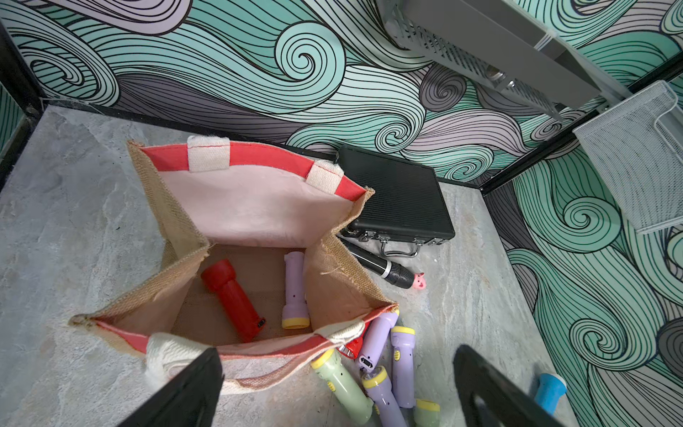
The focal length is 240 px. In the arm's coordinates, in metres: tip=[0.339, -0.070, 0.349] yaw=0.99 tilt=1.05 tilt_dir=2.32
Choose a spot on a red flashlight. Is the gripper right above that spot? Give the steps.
Red flashlight: pixel (219, 276)
Where the gripper would land: (282, 361)
Error right in the image ≈ -0.070 m
Error up in the image ≈ 0.109 m
Image right, in the arm's axes = (cos(yaw), sin(yaw)) = (cos(0.99), sin(0.99)) = (0.549, 0.836)
Image up, in the arm's axes = (-sin(yaw), cos(yaw)) = (-0.836, 0.549)
Move = error right × image right + error up × image up = -0.070 × (0.549, 0.836) + 0.109 × (-0.836, 0.549) = (-0.130, 0.001) m
Goal = tip + move = (0.339, -0.070) + (-0.130, 0.001) = (0.209, -0.069) m
Length of the move = √((-0.130)² + 0.001²) = 0.130 m
Lined up (within 0.02 m)? 0.130 ≥ 0.02, so no
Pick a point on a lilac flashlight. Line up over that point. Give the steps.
Lilac flashlight: pixel (402, 334)
Where the gripper would land: (282, 361)
Error right in the image ≈ 0.263 m
Error up in the image ≈ 0.049 m
Image right, in the arm's axes = (cos(yaw), sin(yaw)) = (cos(0.99), sin(0.99)) = (0.549, 0.836)
Image up, in the arm's axes = (-sin(yaw), cos(yaw)) = (-0.836, 0.549)
Move = error right × image right + error up × image up = 0.263 × (0.549, 0.836) + 0.049 × (-0.836, 0.549) = (0.103, 0.247) m
Goal = tip + move = (0.339, -0.070) + (0.103, 0.247) = (0.442, 0.177) m
Length of the move = √(0.103² + 0.247²) = 0.268 m
Lined up before moving (within 0.02 m)? 0.268 ≥ 0.02, so no
